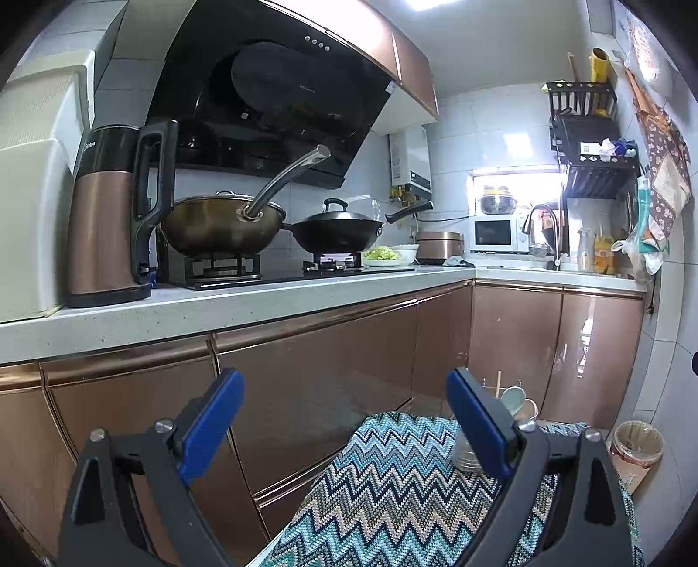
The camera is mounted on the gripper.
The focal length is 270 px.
Can you see the cloth? (yes/no)
Answer: Yes.
Point to the white counter, then give the depth in centimeters.
Answer: x=218, y=305, 32.6 cm
how far away is the surface at x=494, y=162 from the camera in this shot
In centimeters, please.
Answer: 146.5
